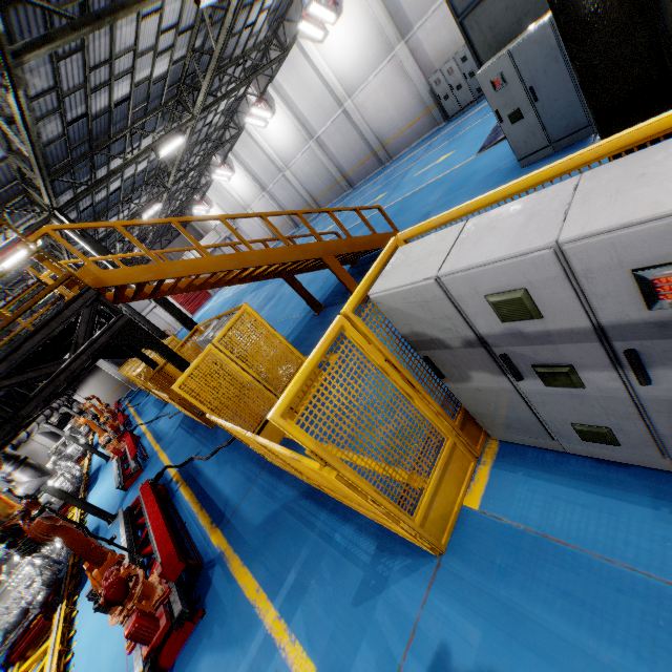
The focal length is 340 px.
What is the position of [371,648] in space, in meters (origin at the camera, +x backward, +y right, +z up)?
(-3.01, 0.32, -2.80)

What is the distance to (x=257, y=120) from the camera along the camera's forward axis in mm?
22719

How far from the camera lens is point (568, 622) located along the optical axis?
2.30 metres

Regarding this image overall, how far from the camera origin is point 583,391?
2256 millimetres

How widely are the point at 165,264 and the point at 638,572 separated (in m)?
6.98

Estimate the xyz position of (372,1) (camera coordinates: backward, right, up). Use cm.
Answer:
(-1494, 161, 1487)

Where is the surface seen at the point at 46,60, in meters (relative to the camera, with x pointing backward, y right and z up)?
(-8.45, -7.27, 6.93)

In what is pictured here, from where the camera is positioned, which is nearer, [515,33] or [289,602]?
[289,602]

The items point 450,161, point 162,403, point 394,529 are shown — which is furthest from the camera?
point 162,403

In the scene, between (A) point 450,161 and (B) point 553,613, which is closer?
(B) point 553,613

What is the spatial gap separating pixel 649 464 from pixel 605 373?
3.80ft

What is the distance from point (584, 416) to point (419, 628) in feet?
7.35

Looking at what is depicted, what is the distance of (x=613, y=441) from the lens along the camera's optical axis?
2.47 meters

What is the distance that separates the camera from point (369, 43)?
16453 mm

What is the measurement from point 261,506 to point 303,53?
22388 mm

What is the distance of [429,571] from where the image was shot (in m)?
3.12

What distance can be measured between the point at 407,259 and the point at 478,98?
56.8 feet

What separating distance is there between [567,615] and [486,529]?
0.77 meters

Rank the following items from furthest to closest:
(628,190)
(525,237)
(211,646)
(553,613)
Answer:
(211,646) → (553,613) → (525,237) → (628,190)

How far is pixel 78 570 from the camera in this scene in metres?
9.07

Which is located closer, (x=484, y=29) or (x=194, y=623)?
(x=194, y=623)

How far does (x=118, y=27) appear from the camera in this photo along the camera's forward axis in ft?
30.9

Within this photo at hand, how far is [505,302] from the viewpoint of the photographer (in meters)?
1.98
